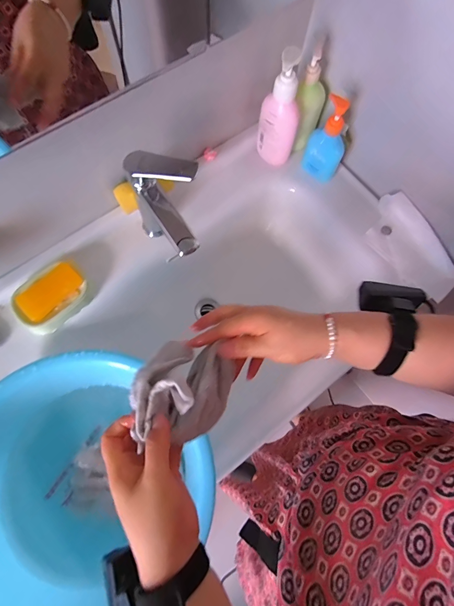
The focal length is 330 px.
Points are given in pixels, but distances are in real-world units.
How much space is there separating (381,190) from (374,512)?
0.611 metres

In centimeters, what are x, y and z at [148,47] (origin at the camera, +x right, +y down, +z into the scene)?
(-26.0, -84.8, 109.8)

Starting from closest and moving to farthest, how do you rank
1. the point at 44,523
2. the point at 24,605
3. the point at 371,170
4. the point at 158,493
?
the point at 158,493 < the point at 24,605 < the point at 44,523 < the point at 371,170

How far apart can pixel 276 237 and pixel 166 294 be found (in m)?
0.281

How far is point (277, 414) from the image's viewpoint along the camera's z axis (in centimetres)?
105.6

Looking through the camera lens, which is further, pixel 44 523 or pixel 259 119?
pixel 259 119

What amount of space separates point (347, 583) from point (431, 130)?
2.133ft

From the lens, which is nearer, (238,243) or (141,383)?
(141,383)

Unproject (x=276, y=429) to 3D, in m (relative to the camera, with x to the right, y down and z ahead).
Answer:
(0.159, 0.402, 1.051)

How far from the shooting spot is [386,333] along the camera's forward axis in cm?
34.1

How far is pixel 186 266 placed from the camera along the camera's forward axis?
2.416 ft

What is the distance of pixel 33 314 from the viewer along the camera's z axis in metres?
0.566

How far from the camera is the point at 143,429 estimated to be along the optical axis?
31.9cm

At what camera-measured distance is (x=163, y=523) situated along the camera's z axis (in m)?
0.275

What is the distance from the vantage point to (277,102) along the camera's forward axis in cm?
58.2

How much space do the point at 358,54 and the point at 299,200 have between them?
0.259 meters

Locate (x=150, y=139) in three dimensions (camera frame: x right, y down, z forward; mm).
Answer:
(-156, -331, 666)

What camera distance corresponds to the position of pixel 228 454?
978mm

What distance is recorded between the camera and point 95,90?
32.73 inches

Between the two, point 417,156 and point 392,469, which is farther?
point 417,156

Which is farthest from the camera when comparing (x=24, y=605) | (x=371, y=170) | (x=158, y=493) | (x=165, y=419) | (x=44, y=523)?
(x=371, y=170)

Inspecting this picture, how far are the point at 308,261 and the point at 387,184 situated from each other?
222 millimetres

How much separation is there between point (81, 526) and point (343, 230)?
0.707 meters
